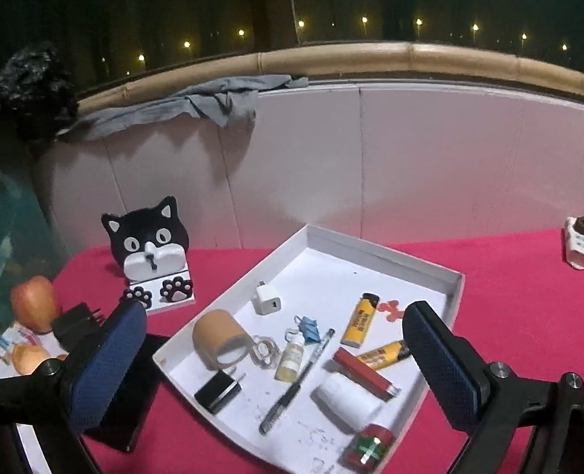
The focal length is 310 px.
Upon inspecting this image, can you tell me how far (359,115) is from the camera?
0.38 meters

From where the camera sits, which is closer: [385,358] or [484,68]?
[385,358]

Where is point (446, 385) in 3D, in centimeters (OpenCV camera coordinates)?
(4.6, 4.5, 7.7)

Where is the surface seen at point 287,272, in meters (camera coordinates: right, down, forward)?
(-0.007, 0.052, 0.453)

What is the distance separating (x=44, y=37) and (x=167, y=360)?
63.6 cm

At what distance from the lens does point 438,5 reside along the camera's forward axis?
0.43 meters

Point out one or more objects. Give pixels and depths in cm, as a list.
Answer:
- dark phone (127, 398): 27.5 cm
- white charger (268, 298): 37.6 cm
- black plug (76, 324): 32.4 cm
- white tray (449, 288): 37.7 cm
- black pen (296, 386): 29.4 cm
- small bottle (291, 353): 31.5 cm

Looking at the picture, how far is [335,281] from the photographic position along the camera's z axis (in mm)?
429

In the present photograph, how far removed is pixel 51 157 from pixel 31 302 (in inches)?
10.39

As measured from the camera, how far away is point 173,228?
17.26 inches

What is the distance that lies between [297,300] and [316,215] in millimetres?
136

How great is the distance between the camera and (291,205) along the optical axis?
1.513 ft

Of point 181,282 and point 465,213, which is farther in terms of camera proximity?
point 465,213

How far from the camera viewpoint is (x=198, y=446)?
0.799 feet

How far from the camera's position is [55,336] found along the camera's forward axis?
0.30m

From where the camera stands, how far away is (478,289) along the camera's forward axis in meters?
0.38

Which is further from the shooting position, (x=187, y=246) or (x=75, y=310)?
(x=187, y=246)

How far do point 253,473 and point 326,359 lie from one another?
0.15 meters
